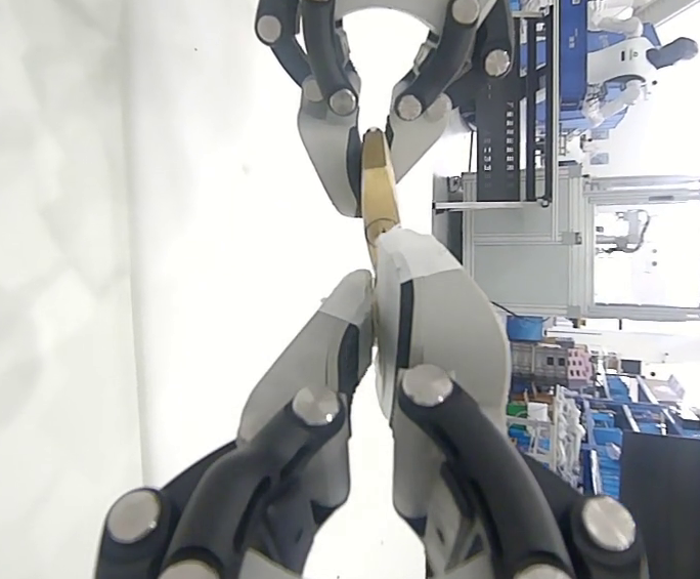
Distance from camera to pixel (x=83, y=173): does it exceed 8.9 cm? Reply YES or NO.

YES

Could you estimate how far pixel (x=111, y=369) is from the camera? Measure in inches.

8.0

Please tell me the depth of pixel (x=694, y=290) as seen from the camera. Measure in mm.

3154

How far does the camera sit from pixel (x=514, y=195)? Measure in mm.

2693

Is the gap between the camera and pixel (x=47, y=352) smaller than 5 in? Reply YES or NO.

NO

